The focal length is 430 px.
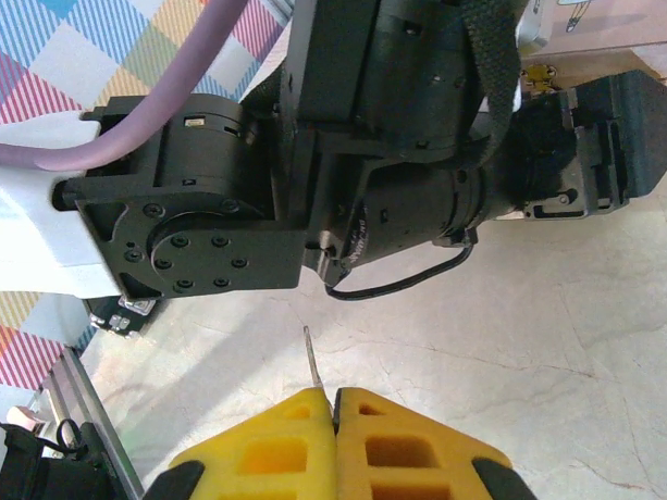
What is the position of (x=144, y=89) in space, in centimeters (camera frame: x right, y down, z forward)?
(-31.1, -26.3, 69.6)

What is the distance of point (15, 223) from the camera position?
0.136 metres

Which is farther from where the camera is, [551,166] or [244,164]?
[551,166]

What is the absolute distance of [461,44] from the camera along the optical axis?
12.0 cm

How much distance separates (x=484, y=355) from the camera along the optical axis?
279 mm

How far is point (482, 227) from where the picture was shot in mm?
324

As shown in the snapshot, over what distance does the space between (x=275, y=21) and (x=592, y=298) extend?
2.564 ft

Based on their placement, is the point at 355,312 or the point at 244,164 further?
the point at 355,312

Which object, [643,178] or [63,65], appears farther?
[63,65]

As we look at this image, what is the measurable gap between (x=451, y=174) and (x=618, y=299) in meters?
0.145

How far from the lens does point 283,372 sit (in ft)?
1.246

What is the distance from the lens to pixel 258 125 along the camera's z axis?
17.4 cm

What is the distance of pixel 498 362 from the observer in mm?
271

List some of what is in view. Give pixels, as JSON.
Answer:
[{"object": "key", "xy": [310, 360]}]

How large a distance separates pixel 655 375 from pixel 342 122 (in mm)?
212

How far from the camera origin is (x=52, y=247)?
0.470 ft

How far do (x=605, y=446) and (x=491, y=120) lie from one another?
0.614ft

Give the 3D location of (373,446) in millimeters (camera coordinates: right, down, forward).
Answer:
(7, 33, 72)
